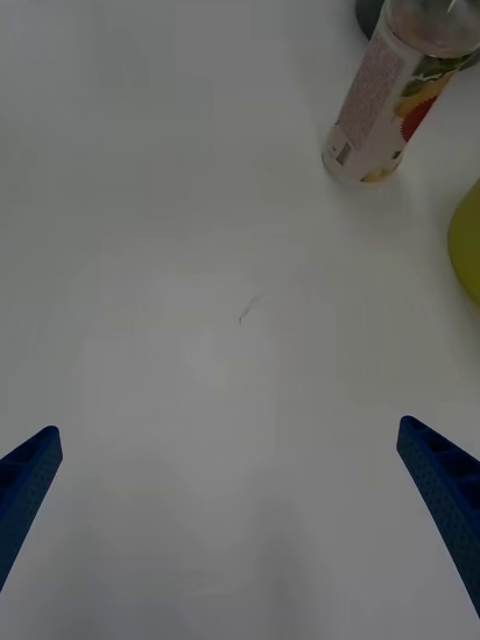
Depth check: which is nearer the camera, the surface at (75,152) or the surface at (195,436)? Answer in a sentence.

Between the surface at (75,152) and the surface at (195,436), the one more in the foreground is the surface at (195,436).

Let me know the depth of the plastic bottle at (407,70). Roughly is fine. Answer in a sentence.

The distance from the camera to the plastic bottle at (407,70) is 292 millimeters.

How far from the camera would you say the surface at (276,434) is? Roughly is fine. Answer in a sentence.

From the viewpoint of this photo, the surface at (276,434) is 327 millimeters away.

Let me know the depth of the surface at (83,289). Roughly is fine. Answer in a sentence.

In camera coordinates, the surface at (83,289) has a depth of 335 millimeters.

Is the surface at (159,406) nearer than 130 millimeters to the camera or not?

No

